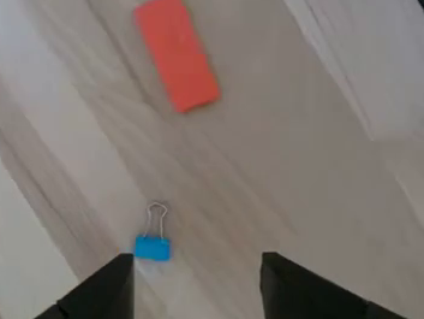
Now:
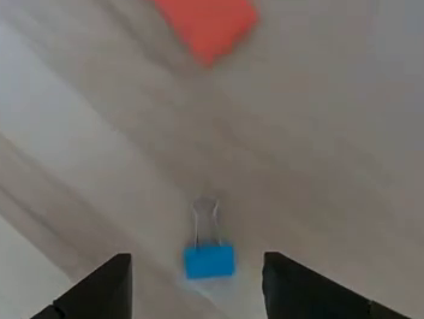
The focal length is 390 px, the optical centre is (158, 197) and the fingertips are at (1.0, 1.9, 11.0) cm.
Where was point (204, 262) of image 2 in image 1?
[148, 248]
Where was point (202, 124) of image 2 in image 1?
[170, 153]
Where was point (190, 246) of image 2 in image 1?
[141, 235]
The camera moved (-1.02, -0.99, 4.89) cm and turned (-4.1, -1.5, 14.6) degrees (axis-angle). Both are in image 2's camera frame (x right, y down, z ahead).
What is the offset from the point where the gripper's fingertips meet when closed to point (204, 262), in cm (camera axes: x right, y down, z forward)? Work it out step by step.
Same point in image 1: (148, 248)
Lens distortion: small
With the camera's turn undone = (148, 248) rotated by (4.1, 1.5, -14.6) degrees = (168, 220)
Parallax in y = 220 - 262 = -42 px
Pixels from centre = 220 - 197 = 23 px
Depth = (focal length · move down - pixels from centre · move ahead) / parallax = (390 · (-0.99) - 23 · 4.89) / (-42) = (-386.1 - 112.47) / (-42) = -498.57 / (-42) = 11.9 cm
Right of the camera = (x - centre x) · depth / focal length = (204 - 158) · 11.9 / 390 = 1.4 cm
Down from the camera = (y - centre y) · depth / focal length = (262 - 197) · 11.9 / 390 = 2.0 cm
From the fingertips = (right, down, depth) - fingertips = (1.4, 2.0, 11.9) - (1.0, 1.9, 11.0) = (0.4, 0.1, 0.9) cm
Between the fingers? maybe
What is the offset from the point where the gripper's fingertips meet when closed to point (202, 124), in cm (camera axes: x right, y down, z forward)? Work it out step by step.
Same point in image 1: (170, 153)
Lens distortion: small
With the camera's turn undone = (170, 153) rotated by (4.1, 1.5, -14.6) degrees = (165, 122)
Parallax in x = 165 - 202 = -37 px
Pixels from centre = 165 - 158 = 7 px
Depth = (focal length · move right - pixels from centre · move ahead) / parallax = (390 · (-1.02) - 7 · 4.89) / (-37) = (-397.8 - 34.23) / (-37) = -432.03 / (-37) = 11.7 cm
Right of the camera = (x - centre x) · depth / focal length = (202 - 158) · 11.7 / 390 = 1.3 cm
Down from the camera = (y - centre y) · depth / focal length = (124 - 197) · 11.7 / 390 = -2.2 cm
From the fingertips = (right, down, depth) - fingertips = (1.3, -2.2, 11.7) - (1.0, 1.9, 11.0) = (0.3, -4.1, 0.7) cm
Between the fingers? no
